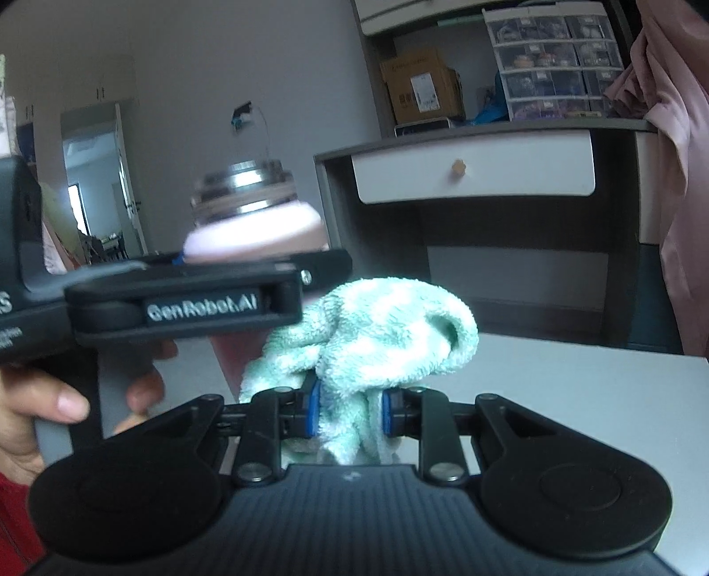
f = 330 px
From where this photo was taken, how far away is the white table at (576,398) in inches?
=> 8.5
What is the distance between the camera and the spot at pixel (319,81) in inches?
=> 54.6
Depth-wise, which is further back, the flask at (253,221) or the spot at pixel (516,247)?
=> spot at pixel (516,247)
How far does the camera sit from the spot at pixel (506,82) in inches?
=> 28.5
What's the distance from my viewpoint to the spot at pixel (211,132) in inches?
=> 76.3
I want to know how far the spot at pixel (387,134) is from the camera. (Unit: inches)
=> 43.7
Distance, the flask at (253,221) to the white table at (576,398) in inches?
=> 10.6
